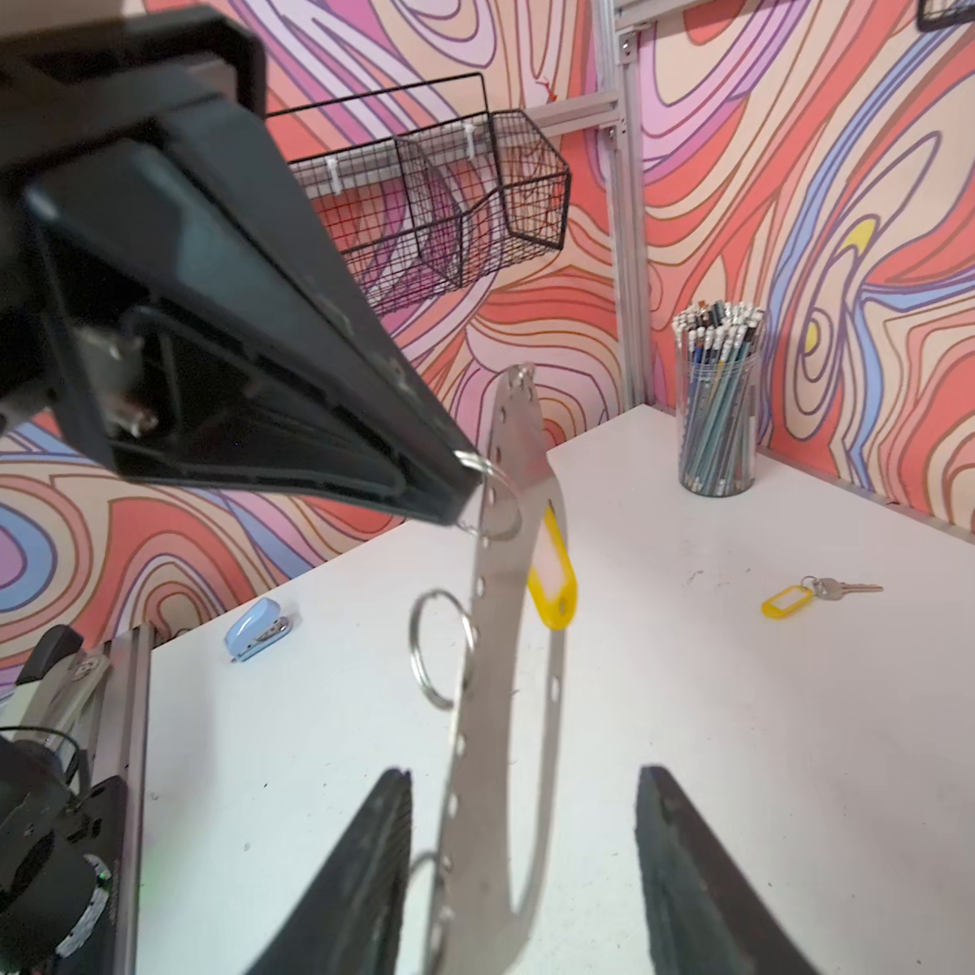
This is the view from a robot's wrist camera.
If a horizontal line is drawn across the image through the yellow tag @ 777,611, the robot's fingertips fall below it.
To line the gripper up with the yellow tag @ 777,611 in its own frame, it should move 23.2 centimetres right and 21.7 centimetres down.
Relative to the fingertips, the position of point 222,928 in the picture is lower.
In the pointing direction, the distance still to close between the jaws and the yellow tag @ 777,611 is 31.3 centimetres.
